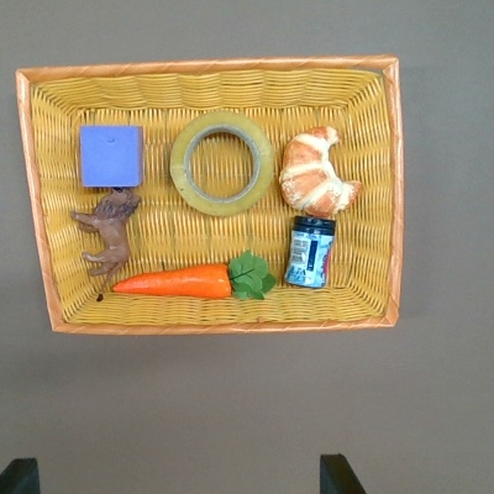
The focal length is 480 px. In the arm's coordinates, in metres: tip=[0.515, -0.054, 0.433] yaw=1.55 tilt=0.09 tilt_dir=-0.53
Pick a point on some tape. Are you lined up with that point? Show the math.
Tape: at (220, 164)
Where the gripper would land: (215, 274)
Offset right in the picture ~ 0.006 m
Offset up in the picture ~ 0.124 m
Picture right, in the arm's axes = (cos(yaw), sin(yaw)) = (cos(1.55), sin(1.55)) = (0.021, 1.000)
Picture up, in the arm's axes = (-sin(yaw), cos(yaw)) = (-1.000, 0.021)
Move = offset right * picture right + offset up * picture up = 0.006 * (0.021, 1.000) + 0.124 * (-1.000, 0.021) = (-0.124, 0.009) m
New position = tip + move = (0.515, -0.054) + (-0.124, 0.009) = (0.391, -0.045) m
Length of the move = sqrt((-0.124)**2 + 0.009**2) = 0.124 m
Lined up (within 0.02 m)? 0.124 >= 0.02, so no
